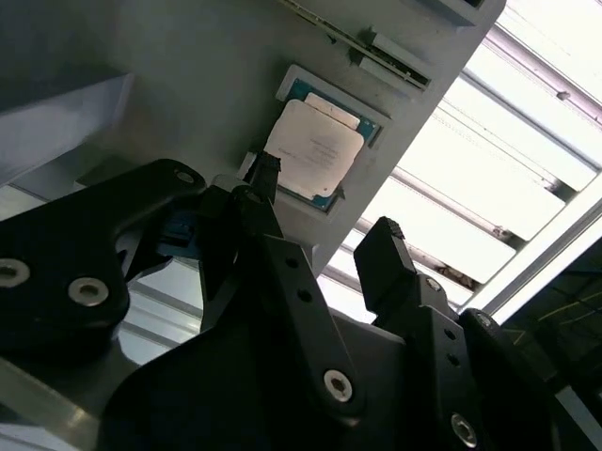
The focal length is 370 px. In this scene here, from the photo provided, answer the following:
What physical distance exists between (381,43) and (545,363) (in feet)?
5.48

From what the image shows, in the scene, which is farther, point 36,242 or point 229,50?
point 229,50

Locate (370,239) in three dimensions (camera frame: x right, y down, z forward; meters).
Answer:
(0.029, 0.007, 0.155)

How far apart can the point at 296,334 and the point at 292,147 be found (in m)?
0.13

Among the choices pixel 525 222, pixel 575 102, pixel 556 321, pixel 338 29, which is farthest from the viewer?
pixel 556 321

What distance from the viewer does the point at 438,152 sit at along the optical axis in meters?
0.21

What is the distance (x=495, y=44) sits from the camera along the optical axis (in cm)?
18.1

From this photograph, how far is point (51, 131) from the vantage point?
0.14m

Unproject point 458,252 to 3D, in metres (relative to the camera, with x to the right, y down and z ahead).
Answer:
(0.102, 0.019, 0.239)

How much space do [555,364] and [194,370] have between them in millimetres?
1490

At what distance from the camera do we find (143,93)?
0.19 meters

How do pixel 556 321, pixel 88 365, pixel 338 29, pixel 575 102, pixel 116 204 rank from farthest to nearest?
pixel 556 321 → pixel 575 102 → pixel 338 29 → pixel 116 204 → pixel 88 365

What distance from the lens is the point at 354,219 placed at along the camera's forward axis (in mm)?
221

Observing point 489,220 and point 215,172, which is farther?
point 489,220

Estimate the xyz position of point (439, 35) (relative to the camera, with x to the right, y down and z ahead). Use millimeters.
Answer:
(66, -88, 173)

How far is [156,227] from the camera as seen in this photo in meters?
0.10

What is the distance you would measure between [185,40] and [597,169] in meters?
0.23

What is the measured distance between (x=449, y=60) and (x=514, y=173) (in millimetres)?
80

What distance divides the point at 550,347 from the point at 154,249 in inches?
60.40

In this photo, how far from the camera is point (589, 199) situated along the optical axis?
219mm

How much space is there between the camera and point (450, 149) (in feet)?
0.68

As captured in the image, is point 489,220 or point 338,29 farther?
point 489,220

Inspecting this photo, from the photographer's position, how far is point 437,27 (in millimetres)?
171
